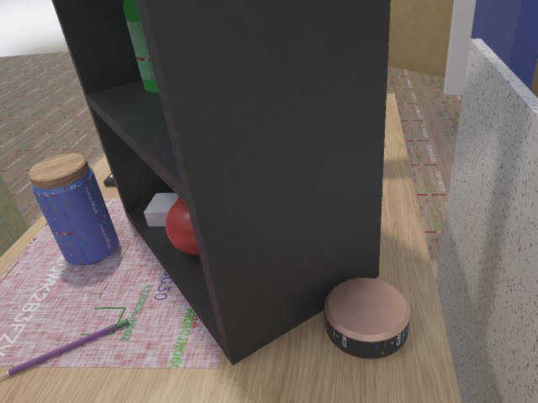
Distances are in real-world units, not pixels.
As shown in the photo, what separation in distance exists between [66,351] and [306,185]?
0.320 metres

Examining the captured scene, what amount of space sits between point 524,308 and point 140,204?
593 mm

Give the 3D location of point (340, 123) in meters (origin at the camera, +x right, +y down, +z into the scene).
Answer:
(0.062, -0.068, 0.381)

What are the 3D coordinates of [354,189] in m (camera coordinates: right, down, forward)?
(0.084, -0.012, 0.428)

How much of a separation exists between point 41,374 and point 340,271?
0.332 m

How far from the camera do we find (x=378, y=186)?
44.8 cm

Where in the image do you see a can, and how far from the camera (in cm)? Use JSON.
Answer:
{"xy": [367, 318], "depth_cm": 42.5}

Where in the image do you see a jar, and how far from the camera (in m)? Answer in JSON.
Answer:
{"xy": [74, 208], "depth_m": 0.545}

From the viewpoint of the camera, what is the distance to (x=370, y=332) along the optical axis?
0.412m

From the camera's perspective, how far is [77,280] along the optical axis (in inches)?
22.51

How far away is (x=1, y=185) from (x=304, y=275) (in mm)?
1648

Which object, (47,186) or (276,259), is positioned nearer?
(276,259)

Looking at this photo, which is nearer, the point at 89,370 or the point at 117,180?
the point at 89,370

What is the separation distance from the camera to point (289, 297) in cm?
44.2

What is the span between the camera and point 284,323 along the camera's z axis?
0.456 meters

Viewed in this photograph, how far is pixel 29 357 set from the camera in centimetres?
47.4

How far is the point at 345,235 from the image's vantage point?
1.479 ft

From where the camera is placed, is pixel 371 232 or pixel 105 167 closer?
pixel 371 232

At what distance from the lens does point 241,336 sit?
1.397 feet
